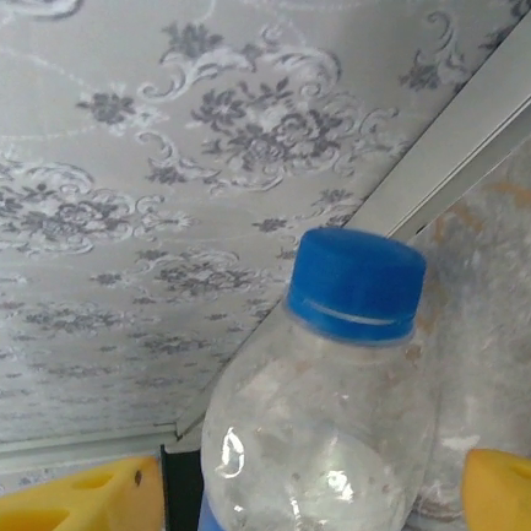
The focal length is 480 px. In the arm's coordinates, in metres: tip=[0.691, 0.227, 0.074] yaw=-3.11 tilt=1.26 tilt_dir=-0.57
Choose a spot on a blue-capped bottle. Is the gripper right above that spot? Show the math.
Blue-capped bottle: at (324, 418)
Where the gripper would land: (492, 454)
Gap right in the picture ≈ -0.008 m
Gap up in the picture ≈ 0.009 m
Picture right, in the arm's axes = (cos(yaw), sin(yaw)) = (cos(-3.11), sin(-3.11)) = (-1.000, -0.032)
Picture up, in the arm's axes = (-sin(yaw), cos(yaw)) = (0.032, -1.000)
Move = gap right × picture right + gap up × picture up = -0.008 × (-1.000, -0.032) + 0.009 × (0.032, -1.000) = (0.008, -0.009) m
Goal = tip + move = (0.691, 0.227) + (0.008, -0.009) = (0.699, 0.218) m
Length of the move = √(0.008² + (-0.009)²) = 0.012 m
Lined up (within 0.02 m)? 0.012 < 0.02, so yes
